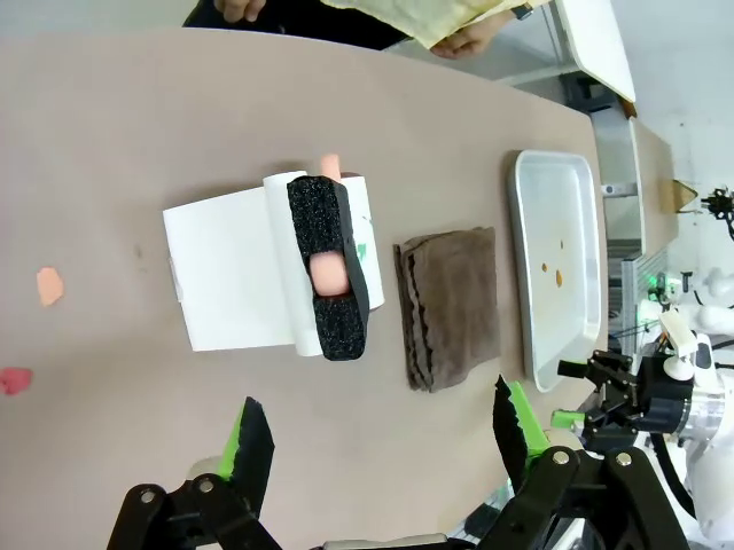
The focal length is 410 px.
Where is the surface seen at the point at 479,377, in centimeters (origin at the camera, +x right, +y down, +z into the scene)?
(13.6, 10.5, 52.1)

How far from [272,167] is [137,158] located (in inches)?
4.29

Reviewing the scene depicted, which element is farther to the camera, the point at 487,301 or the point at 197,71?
the point at 487,301

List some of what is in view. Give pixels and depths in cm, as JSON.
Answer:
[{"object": "roller", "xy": [327, 264], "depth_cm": 17.4}]

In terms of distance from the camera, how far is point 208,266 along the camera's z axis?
26.0 centimetres

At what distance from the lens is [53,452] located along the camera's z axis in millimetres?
208

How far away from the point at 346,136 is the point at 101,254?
0.235 meters

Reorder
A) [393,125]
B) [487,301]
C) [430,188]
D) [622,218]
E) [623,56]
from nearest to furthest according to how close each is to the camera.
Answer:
[393,125] → [430,188] → [487,301] → [623,56] → [622,218]

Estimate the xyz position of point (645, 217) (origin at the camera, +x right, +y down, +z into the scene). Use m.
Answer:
(1.290, -0.381, 1.670)

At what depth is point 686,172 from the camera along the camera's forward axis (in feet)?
9.933

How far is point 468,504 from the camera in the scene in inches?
20.89

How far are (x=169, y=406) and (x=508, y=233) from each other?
1.546 feet

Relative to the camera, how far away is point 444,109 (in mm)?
451

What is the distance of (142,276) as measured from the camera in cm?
25.3

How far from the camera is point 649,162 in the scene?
180.2 centimetres

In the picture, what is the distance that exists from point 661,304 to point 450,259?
1.846 m

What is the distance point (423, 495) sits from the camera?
46.1 cm

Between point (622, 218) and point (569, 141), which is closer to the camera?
point (569, 141)
